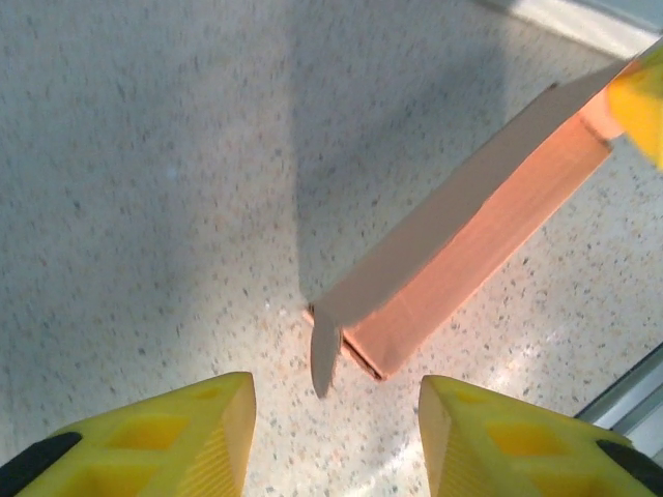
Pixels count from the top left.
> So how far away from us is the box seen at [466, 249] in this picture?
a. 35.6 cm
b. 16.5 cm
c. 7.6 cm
b. 16.5 cm
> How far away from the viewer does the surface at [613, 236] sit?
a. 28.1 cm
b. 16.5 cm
a. 28.1 cm
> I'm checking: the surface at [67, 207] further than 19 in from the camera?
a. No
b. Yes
a. No
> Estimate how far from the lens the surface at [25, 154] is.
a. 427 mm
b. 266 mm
b. 266 mm
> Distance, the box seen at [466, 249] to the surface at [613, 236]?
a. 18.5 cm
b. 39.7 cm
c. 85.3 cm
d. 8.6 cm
a. 18.5 cm
